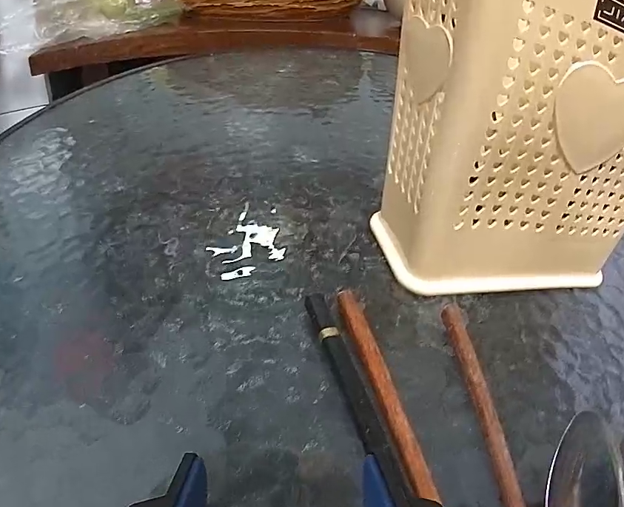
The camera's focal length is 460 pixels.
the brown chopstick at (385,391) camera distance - 15.6 centimeters.
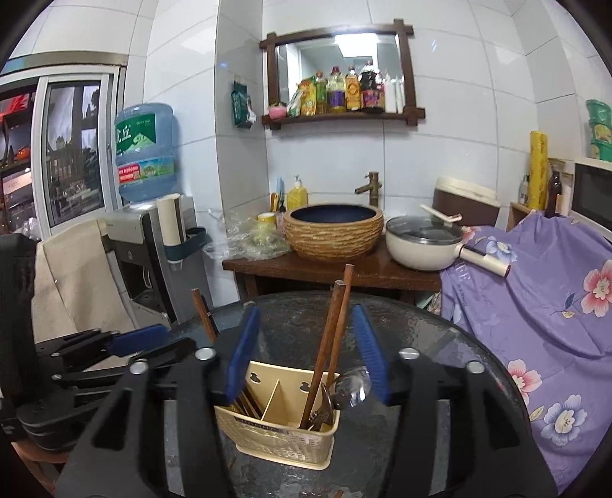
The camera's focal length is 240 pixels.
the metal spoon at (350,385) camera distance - 18.0 centimeters.
